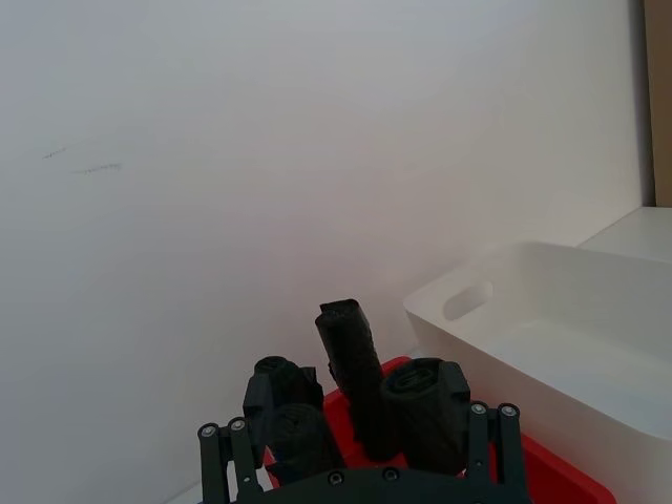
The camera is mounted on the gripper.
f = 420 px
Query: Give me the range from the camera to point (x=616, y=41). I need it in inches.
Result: 27.8 inches
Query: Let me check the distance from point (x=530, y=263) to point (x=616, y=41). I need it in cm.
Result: 48.6 centimeters
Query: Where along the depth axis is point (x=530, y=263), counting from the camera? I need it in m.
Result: 0.513 meters
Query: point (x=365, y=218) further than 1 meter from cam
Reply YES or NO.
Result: NO
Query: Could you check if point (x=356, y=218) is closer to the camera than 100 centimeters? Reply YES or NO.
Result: YES
